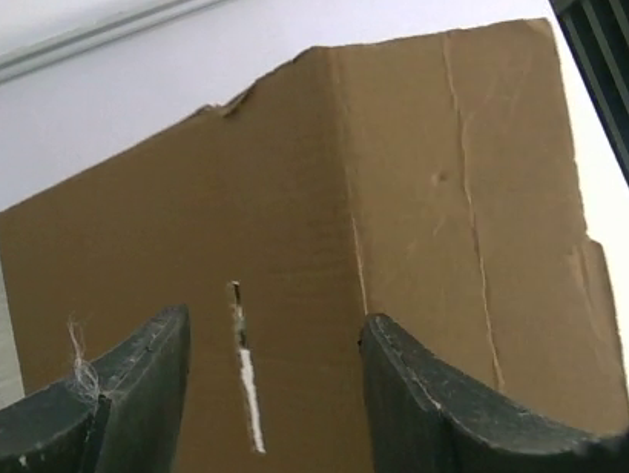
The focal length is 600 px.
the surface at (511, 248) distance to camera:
181 millimeters
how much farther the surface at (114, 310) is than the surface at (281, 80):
99 millimeters
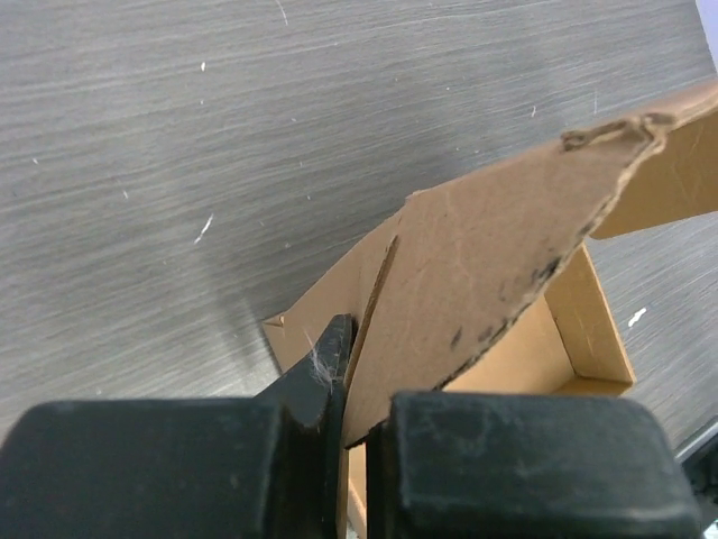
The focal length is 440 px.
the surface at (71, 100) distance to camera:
292 millimeters
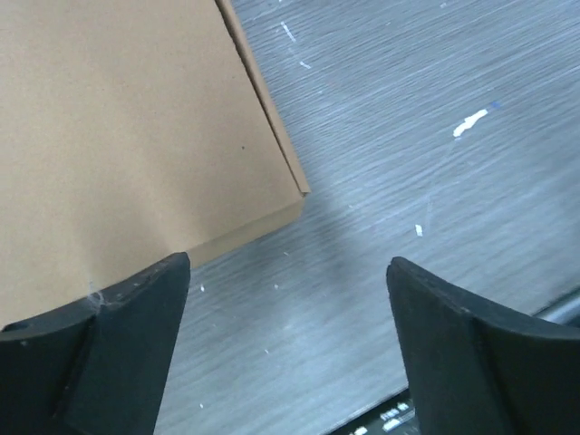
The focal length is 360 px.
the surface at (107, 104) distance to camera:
175 millimeters
